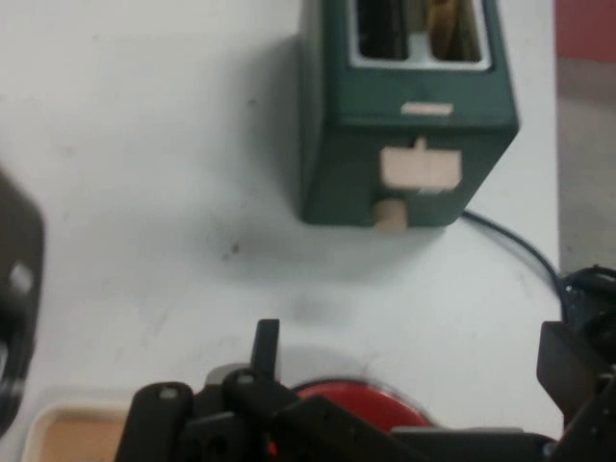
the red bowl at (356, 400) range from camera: 15.6in.
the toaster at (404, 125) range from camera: 14.6in.
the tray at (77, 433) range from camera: 16.9in.
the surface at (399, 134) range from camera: 14.8in.
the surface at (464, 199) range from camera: 18.4in.
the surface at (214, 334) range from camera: 18.5in.
